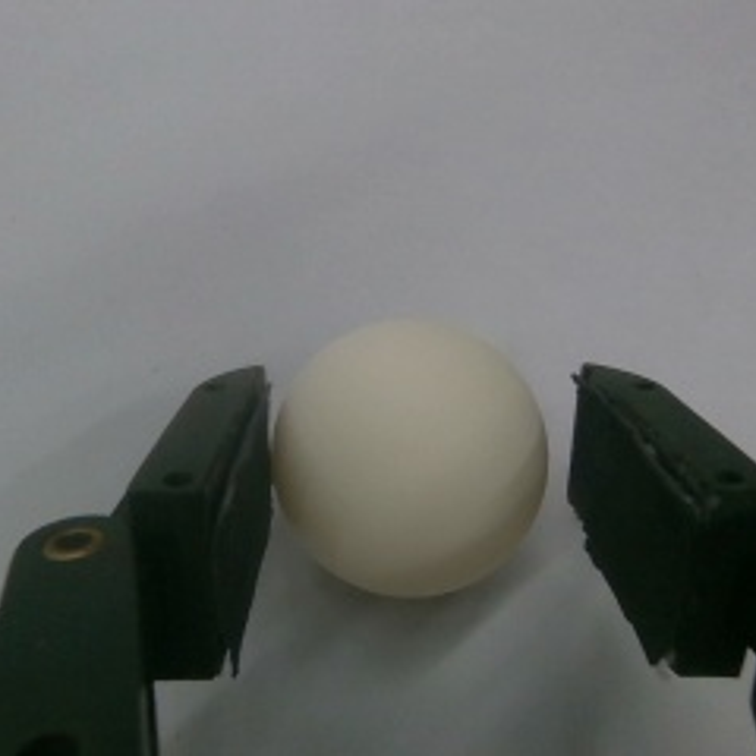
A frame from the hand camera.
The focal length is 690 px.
What's the distance from my viewpoint to the cream ball @ (407, 458)? Measure in mm. No need to be exact. Answer in a sentence.
The distance between the lens and the cream ball @ (407, 458) is 76 mm.
Set the gripper width for the cream ball @ (407, 458): how wide is it? Measure in mm. No need to be exact. Answer in a sentence.
The breadth of the cream ball @ (407, 458) is about 34 mm.
